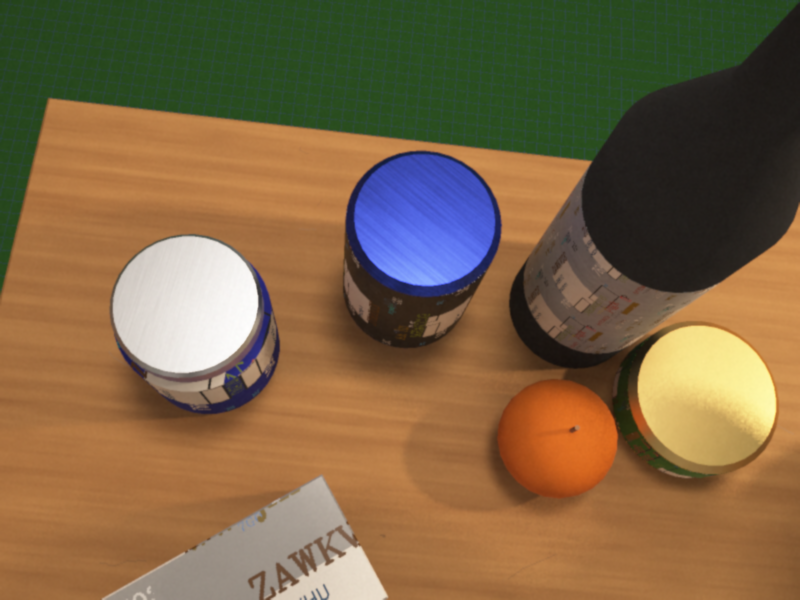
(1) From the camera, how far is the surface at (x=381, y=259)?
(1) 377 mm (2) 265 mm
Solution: (1) 377 mm
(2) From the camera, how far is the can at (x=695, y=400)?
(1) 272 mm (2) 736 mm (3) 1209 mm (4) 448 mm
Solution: (4) 448 mm
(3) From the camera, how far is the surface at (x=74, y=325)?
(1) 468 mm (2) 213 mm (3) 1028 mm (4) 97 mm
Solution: (1) 468 mm
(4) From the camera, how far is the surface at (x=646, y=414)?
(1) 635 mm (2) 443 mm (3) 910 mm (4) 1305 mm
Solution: (2) 443 mm
